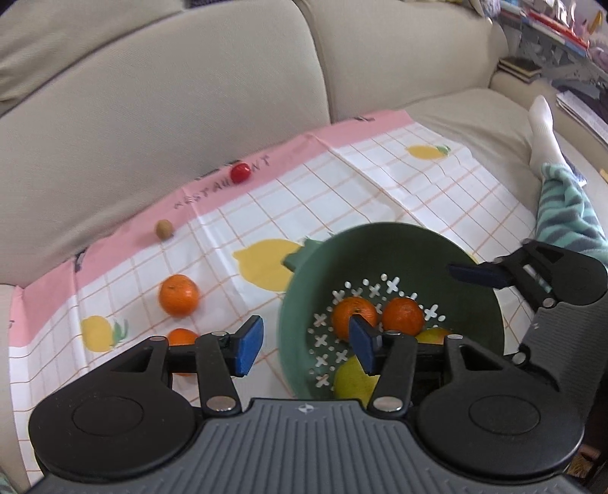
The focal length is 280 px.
What's the depth to the cloth at column 342, row 182, in m?
0.395 m

Let me know the depth of the surface at column 191, row 241. Measure in m.
0.351 m

So how far is the green colander bowl at column 399, row 251 from the small brown fruit at column 164, row 229, in m?
0.294 m

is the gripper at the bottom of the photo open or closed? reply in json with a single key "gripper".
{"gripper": "open"}

In this image, which is closer: the green colander bowl at column 399, row 251 or the red fruit at column 239, row 173?
The green colander bowl

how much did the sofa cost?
can't tell from the photo

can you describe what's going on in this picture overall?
a black gripper with blue pads is reaching over a beige sofa covered with a white and pink cloth printed with lemons. there's a green colander with some orange and yellow-green fruit in it, and a few more fruits are lying on the cloth. some clutter and a bit of striped teal fabric show up on the right.

